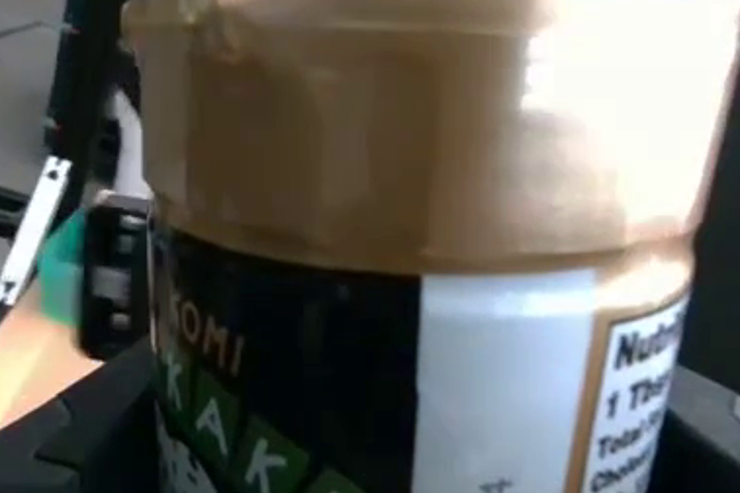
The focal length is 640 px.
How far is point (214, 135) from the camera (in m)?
0.059
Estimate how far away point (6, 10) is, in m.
3.993
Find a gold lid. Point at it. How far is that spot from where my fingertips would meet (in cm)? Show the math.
Where the fingertips would meet: at (370, 342), depth ~ 10.9 cm
Gold lid: at (435, 67), depth ~ 5.1 cm
Ahead = object depth - fingertip depth = 5.1 - 10.9 = -5.8 cm
Right of the fingertips ~ 0.0 cm
Down from the fingertips ~ -3.2 cm
Total distance = sqrt(ahead**2 + right**2 + down**2) = sqrt((-5.8)**2 + 0.0**2 + (-3.2)**2) = 6.6 cm
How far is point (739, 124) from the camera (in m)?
1.270
